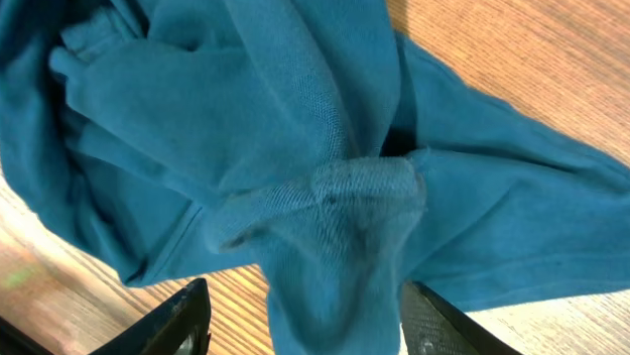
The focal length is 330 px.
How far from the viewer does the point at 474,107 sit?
0.657 ft

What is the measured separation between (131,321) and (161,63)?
0.777ft

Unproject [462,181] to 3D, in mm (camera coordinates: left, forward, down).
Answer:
(-91, 203, 2)

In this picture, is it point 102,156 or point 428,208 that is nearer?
point 428,208

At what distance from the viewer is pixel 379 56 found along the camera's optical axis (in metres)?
0.183

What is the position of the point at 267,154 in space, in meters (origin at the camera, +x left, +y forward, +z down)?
(0.026, 0.178, -0.012)

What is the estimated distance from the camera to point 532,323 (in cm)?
23.0

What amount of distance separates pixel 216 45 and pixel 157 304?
0.224 m

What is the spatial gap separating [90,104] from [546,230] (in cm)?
29.7

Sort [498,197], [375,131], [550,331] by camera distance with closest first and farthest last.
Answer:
[375,131], [498,197], [550,331]

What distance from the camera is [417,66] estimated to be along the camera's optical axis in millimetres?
202

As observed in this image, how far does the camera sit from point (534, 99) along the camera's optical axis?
0.199 metres

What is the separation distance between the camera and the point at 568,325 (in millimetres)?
225

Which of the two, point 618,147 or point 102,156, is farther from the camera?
point 102,156

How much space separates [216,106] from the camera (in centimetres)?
19.4

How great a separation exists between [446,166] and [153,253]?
237 millimetres

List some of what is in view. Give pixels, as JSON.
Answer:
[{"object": "ribbed sleeve cuff", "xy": [366, 192]}]

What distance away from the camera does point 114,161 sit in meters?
0.239
